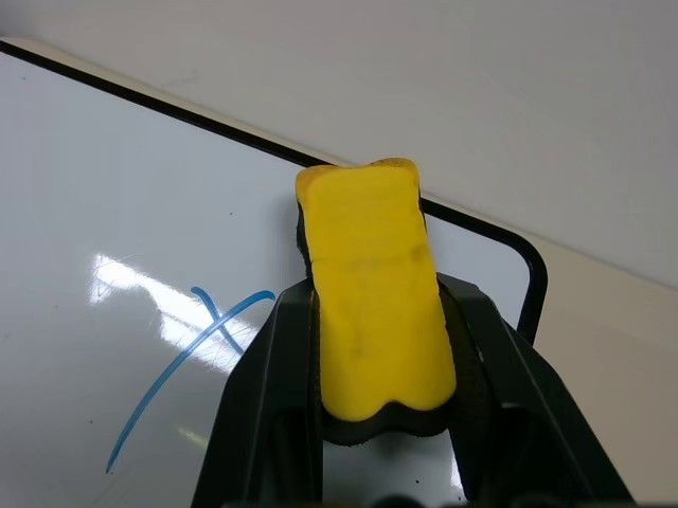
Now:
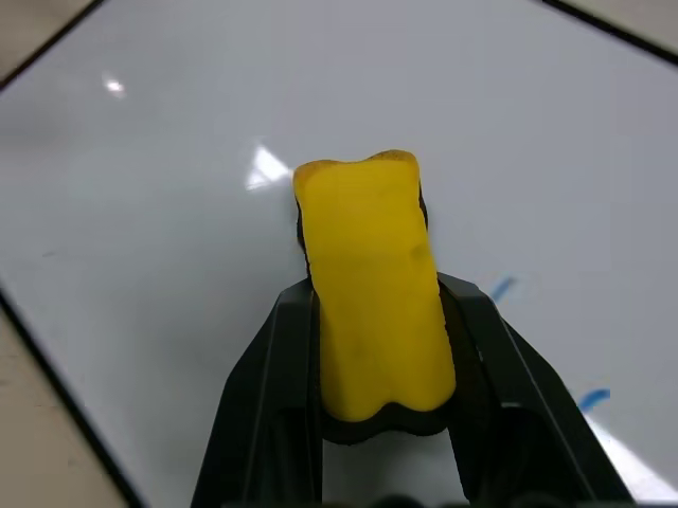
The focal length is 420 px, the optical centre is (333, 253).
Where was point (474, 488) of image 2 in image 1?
on the gripper
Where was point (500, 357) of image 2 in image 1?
on the gripper
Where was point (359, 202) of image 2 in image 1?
moved
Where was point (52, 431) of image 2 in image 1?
out of view
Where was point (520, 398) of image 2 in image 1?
on the gripper
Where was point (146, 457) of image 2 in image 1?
out of view
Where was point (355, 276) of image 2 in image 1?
moved
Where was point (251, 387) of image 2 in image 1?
on the gripper
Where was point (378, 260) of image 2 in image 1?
moved
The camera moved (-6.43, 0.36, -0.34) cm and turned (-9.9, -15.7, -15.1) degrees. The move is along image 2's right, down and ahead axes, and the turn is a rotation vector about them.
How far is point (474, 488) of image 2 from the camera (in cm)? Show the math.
Same point in image 1: it moves with the camera, so can't triangulate
Depth by eye ≈ 7.1 cm
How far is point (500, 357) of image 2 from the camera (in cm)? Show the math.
Same point in image 1: it moves with the camera, so can't triangulate
Depth by eye ≈ 6.8 cm
